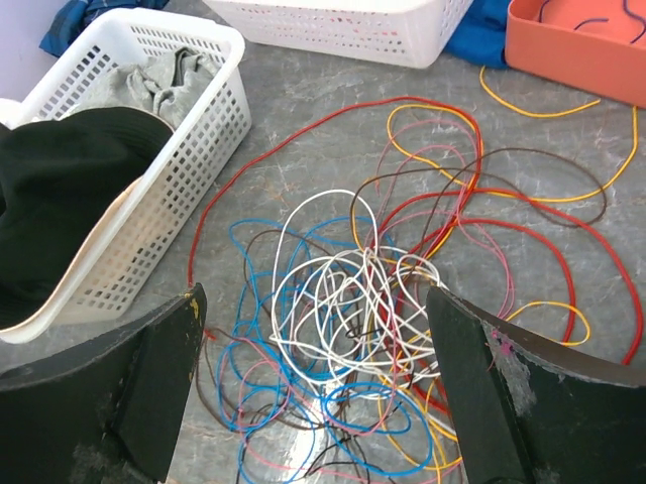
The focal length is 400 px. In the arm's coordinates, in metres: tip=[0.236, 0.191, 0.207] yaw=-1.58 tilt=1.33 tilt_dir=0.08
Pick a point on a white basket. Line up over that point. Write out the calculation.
White basket: at (102, 282)
Where the gripper would land: (398, 367)
Gap right in the image ≈ -0.253 m
Gap up in the image ≈ 0.080 m
Image right, in the arm's axes = (cos(yaw), sin(yaw)) = (cos(-1.58), sin(-1.58)) = (-0.009, -1.000)
Image up, in the arm's axes = (-sin(yaw), cos(yaw)) = (1.000, -0.009)
Move = gap right × image right + gap up × image up = -0.253 × (-0.009, -1.000) + 0.080 × (1.000, -0.009) = (0.082, 0.252) m
New position = tip + move = (0.236, 0.191) + (0.082, 0.252) = (0.318, 0.443) m
Distance to move = √(0.082² + 0.252²) = 0.265 m
Lined up already (within 0.02 m)? 0.265 ≥ 0.02, so no
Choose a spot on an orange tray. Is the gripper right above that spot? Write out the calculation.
Orange tray: at (596, 59)
Where the gripper would land: (398, 367)
Gap right in the image ≈ 0.185 m
Gap up in the image ≈ 0.221 m
Image right, in the arm's axes = (cos(yaw), sin(yaw)) = (cos(-1.58), sin(-1.58)) = (-0.009, -1.000)
Image up, in the arm's axes = (-sin(yaw), cos(yaw)) = (1.000, -0.009)
Move = gap right × image right + gap up × image up = 0.185 × (-0.009, -1.000) + 0.221 × (1.000, -0.009) = (0.219, -0.187) m
New position = tip + move = (0.236, 0.191) + (0.219, -0.187) = (0.455, 0.004) m
Distance to move = √(0.219² + (-0.187)²) = 0.288 m
Lined up (within 0.02 m)? 0.288 ≥ 0.02, so no
